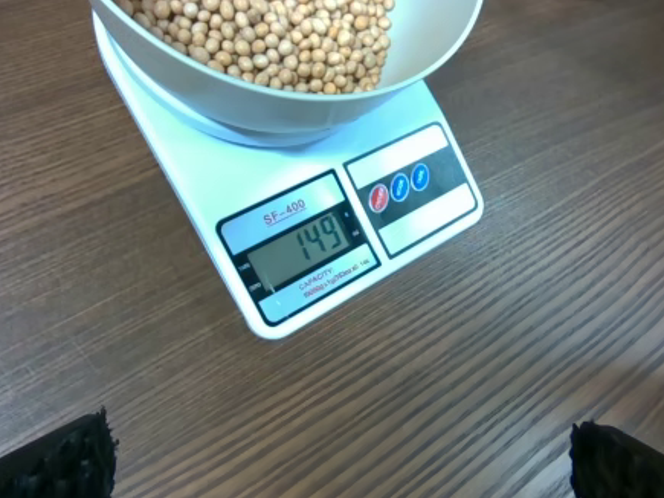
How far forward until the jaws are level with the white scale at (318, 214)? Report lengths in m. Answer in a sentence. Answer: The fingertips would draw level with the white scale at (318, 214) after a forward move of 0.164 metres.
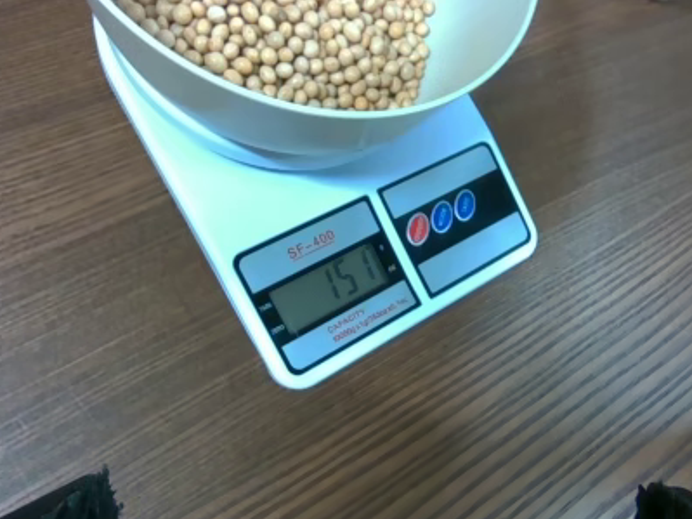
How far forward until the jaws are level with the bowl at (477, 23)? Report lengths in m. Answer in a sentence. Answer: The fingertips would draw level with the bowl at (477, 23) after a forward move of 0.184 metres.
